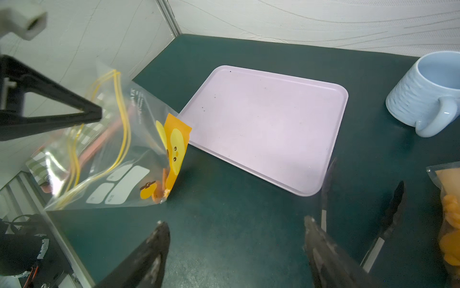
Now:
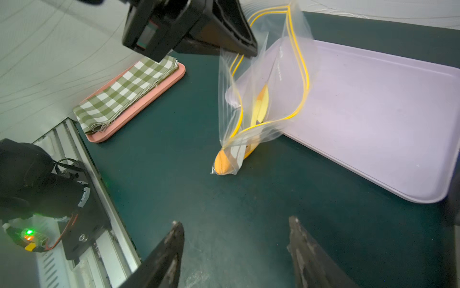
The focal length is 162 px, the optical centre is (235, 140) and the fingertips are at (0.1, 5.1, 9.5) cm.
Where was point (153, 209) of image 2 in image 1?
[111, 245]
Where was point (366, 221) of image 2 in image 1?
[272, 217]
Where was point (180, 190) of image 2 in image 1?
[133, 224]
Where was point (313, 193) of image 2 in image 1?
[238, 203]
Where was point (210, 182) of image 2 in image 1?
[158, 212]
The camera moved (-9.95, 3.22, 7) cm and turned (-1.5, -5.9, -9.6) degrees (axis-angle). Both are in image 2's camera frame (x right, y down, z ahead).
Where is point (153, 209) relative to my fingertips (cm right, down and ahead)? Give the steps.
Same point in image 1: (111, 245)
Lens distortion: small
With the camera's turn undone = (111, 245) rotated by (1.5, 5.9, 9.6) degrees = (123, 213)
Shift in x = 123 - 153 = -30 px
Pixels from centre = 123 - 235 = -112 px
Depth = (focal length × move right - pixels from centre × move ahead) / shift = (162 × (-9.95) - (-112) × 7) / (-30) = (-1611.9 - (-784)) / (-30) = -827.9 / (-30) = 27.6 cm
Right of the camera ≈ -14.2 cm
Down from the camera ≈ 10.9 cm
Offset = (right, down, depth) - fingertips = (-14.2, 10.9, 27.6) - (0.1, 5.1, 9.5) = (-14.3, 5.8, 18.1) cm
Between the fingers? no
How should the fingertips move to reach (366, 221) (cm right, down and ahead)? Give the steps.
Same point in image 1: (272, 217)
Lens distortion: small
With the camera's turn undone = (272, 217) rotated by (1.5, 5.9, 9.6) degrees = (276, 220)
Shift in x = 276 - 366 = -90 px
Pixels from centre = 276 - 235 = 41 px
Depth = (focal length × move right - pixels from centre × move ahead) / shift = (162 × (-9.95) - 41 × 7) / (-90) = (-1611.9 - 287) / (-90) = -1898.9 / (-90) = 21.1 cm
Right of the camera ≈ 17.0 cm
Down from the camera ≈ 9.9 cm
Offset = (right, down, depth) - fingertips = (17.0, 9.9, 21.1) - (0.1, 5.1, 9.5) = (16.9, 4.8, 11.6) cm
Between the fingers? no
